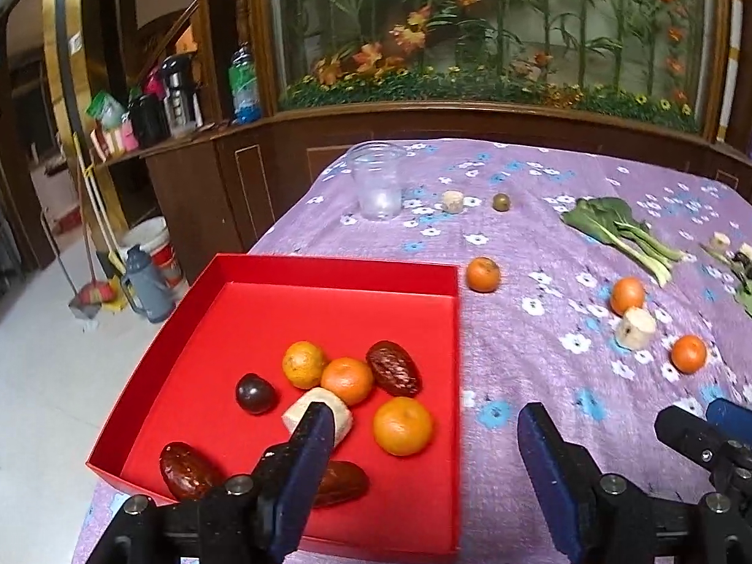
> Swinging the camera to the right, is the red tray located at (235, 324) lost from view later or earlier than the middle of the current shot?
earlier
> To keep the part of the red tray located at (235, 324) in view, which half of the photo should you cover, the left or right?
right
